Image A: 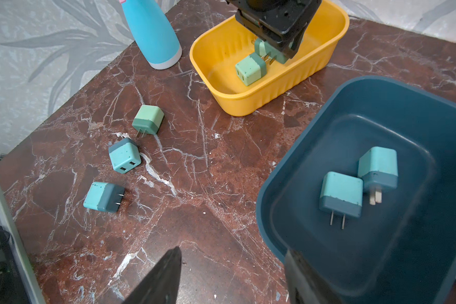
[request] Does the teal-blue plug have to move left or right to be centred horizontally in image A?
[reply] Left.
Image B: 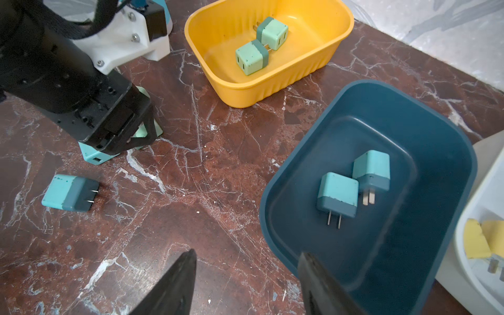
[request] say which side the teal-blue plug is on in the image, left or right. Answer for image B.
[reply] Left.
